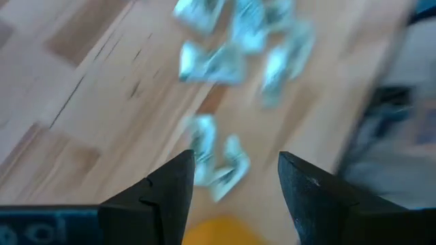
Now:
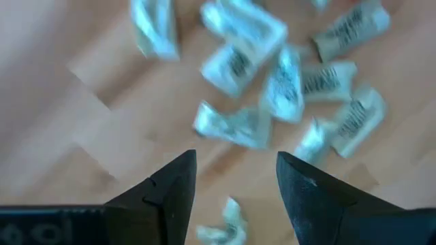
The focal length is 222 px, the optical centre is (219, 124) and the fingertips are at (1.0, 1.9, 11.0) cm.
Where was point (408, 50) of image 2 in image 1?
out of view
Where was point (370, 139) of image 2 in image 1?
[311, 58]
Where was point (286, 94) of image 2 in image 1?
[250, 28]
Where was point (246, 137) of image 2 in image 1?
[227, 73]
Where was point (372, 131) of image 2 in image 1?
[309, 52]
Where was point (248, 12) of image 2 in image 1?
out of view
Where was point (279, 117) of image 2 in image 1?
[248, 50]
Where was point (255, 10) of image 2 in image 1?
out of view
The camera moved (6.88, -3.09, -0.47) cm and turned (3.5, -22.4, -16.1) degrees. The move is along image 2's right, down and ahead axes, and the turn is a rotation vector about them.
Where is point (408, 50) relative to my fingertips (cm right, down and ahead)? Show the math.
Match in image 1: out of view, so can't triangulate
Depth ≈ 18.8 cm
Right of the camera ≈ 16.3 cm
Down from the camera ≈ -6.4 cm
Offset = (right, down, depth) − fingertips = (16.3, -6.4, 18.8) − (1.0, 1.9, 11.0) = (15.3, -8.3, 7.8) cm
If I closed now, would that point be between the fingertips? no
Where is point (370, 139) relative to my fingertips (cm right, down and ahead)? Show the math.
Match in image 1: (311, 58)
Lens distortion: small
Without the rotation = (311, 58) rotated by (-3.5, 22.4, 16.1) degrees = (456, 105)
Parallax in x = 456 − 370 = 86 px
Pixels from centre = 456 − 219 = 237 px
Depth = (focal length × move right − pixels from centre × move ahead) / parallax = (222 × 6.88 − 237 × (-0.47)) / 86 = (1527.36 − (-111.39)) / 86 = 1638.75 / 86 = 19.1 cm
Right of the camera ≈ 13.2 cm
Down from the camera ≈ 1.4 cm
Offset = (right, down, depth) − fingertips = (13.2, 1.4, 19.1) − (1.0, 1.9, 11.0) = (12.2, -0.5, 8.1) cm
If I closed now, would that point be between the fingertips? no
